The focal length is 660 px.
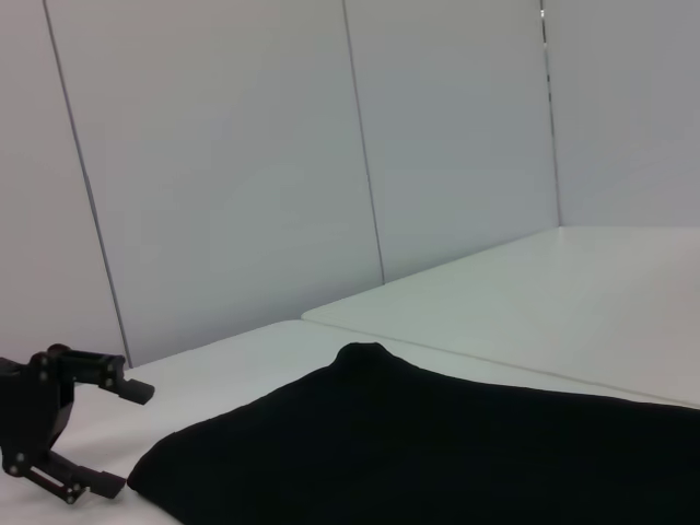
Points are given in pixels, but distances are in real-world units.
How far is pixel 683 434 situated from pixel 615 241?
67.3 cm

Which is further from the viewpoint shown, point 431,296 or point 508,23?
point 508,23

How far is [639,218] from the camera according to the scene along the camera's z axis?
111.3 cm

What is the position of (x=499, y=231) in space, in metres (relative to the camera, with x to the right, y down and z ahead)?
(0.252, -0.059, 1.170)

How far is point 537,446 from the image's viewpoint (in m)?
0.448

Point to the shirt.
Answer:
(439, 458)

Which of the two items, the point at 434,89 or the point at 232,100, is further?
the point at 434,89

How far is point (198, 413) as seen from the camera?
0.612 meters

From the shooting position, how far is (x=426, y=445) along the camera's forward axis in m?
0.472

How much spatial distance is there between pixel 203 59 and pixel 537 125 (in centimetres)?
61.5

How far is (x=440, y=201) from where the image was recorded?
3.572 ft

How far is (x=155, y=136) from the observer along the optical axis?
0.826 m

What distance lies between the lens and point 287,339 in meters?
0.807

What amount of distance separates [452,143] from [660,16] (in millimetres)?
352

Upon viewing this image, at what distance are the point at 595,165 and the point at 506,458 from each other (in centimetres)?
83.4

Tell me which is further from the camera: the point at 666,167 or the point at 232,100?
the point at 666,167

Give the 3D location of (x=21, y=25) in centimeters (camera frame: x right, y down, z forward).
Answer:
(-36.8, -26.3, 73.4)

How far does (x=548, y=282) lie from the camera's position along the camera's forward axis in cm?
87.3
